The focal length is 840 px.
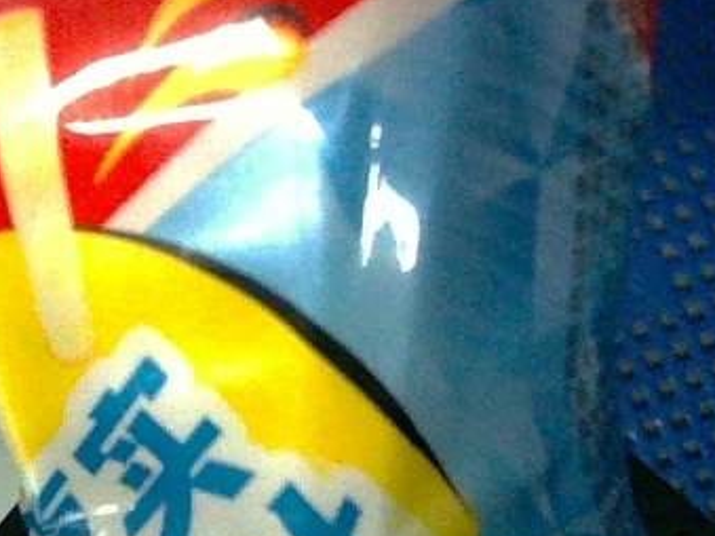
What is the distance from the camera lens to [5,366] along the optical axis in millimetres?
66

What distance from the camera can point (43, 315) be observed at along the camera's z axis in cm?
6.5

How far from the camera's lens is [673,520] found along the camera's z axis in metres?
0.080

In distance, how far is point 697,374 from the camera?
42.7 centimetres

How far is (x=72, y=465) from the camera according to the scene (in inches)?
2.60

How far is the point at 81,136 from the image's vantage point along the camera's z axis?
0.209ft

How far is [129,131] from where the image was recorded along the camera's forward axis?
0.064 metres

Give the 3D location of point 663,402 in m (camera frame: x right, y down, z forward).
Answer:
(0.146, 0.063, 0.428)

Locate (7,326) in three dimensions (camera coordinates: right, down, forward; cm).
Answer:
(-2.8, 0.5, 6.6)

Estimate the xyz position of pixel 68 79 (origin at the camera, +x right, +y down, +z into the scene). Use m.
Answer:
(-0.023, -0.015, 0.063)

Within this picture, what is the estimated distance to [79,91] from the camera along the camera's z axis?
0.208 feet

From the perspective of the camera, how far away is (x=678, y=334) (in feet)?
1.404
